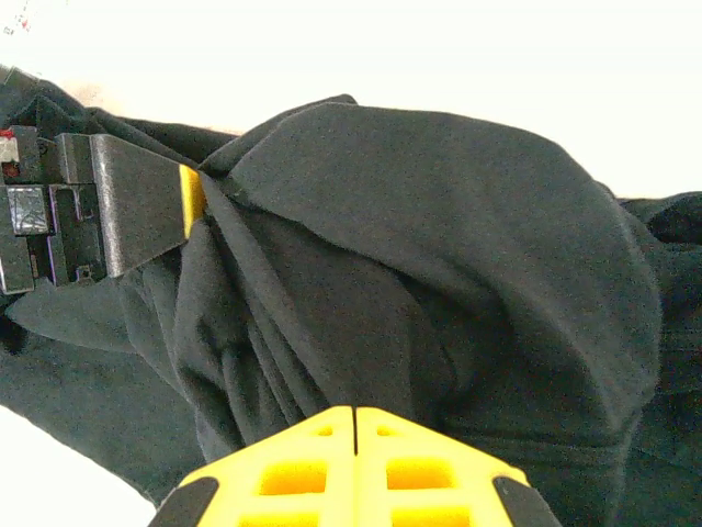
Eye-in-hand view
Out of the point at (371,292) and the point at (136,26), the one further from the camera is the point at (136,26).
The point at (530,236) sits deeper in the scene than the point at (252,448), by 8.9 cm.
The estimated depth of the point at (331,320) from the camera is 16.1 cm.
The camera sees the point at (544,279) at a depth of 15.6 cm.
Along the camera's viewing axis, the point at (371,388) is 14.8 cm out.
